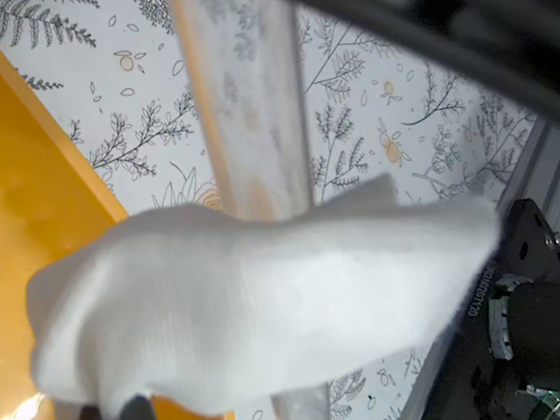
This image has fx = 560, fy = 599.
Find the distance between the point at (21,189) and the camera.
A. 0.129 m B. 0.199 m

B.

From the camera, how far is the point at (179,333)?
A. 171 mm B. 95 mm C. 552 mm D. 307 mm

B.

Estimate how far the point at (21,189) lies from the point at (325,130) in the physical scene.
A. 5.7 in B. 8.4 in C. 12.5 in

B.

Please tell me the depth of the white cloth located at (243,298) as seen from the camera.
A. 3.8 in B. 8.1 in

A.

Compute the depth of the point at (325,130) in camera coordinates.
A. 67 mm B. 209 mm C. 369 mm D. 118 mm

C.

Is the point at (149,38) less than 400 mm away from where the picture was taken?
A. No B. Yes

B.

